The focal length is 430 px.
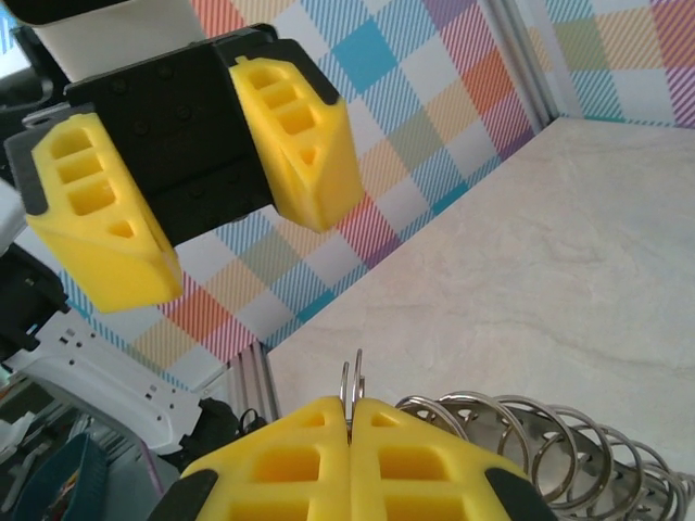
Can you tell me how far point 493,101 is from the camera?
81.4cm

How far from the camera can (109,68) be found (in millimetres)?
145

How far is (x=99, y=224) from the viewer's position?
0.104m

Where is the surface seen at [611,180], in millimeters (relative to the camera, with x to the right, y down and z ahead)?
(378, -114, 593)

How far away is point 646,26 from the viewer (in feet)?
1.834

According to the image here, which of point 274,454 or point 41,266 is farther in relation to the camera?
point 41,266

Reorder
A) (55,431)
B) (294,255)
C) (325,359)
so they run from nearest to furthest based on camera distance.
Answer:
(325,359)
(294,255)
(55,431)

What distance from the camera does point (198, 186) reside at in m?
0.170

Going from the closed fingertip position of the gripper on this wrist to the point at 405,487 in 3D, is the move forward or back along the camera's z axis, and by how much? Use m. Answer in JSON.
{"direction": "back", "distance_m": 0.033}

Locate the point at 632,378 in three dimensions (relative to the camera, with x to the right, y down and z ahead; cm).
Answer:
(27.1, 10.9, 39.4)

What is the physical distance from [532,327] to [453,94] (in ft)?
1.579

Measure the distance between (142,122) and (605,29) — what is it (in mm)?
708

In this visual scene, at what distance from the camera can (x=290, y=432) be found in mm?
76

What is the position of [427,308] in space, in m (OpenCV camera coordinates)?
(0.125, 0.069, 0.630)

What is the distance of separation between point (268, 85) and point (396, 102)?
0.672 m

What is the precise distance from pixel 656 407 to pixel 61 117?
18.21 inches

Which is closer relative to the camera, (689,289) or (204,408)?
(689,289)

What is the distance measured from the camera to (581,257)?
20.82 inches

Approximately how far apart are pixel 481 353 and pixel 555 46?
55.2 cm

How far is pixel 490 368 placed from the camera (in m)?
0.492

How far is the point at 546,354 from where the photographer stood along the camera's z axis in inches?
18.22

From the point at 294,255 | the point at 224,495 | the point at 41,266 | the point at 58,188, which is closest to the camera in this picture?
the point at 224,495

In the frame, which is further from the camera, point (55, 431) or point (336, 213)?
point (55, 431)

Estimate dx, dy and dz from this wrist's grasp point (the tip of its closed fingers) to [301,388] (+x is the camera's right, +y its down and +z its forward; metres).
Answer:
(-0.066, 0.163, 0.576)

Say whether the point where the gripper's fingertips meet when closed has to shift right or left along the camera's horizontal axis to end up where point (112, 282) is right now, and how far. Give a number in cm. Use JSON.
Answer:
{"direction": "left", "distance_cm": 6.0}

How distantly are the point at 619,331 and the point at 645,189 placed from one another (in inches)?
8.96

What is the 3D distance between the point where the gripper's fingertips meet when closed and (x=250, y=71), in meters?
0.111
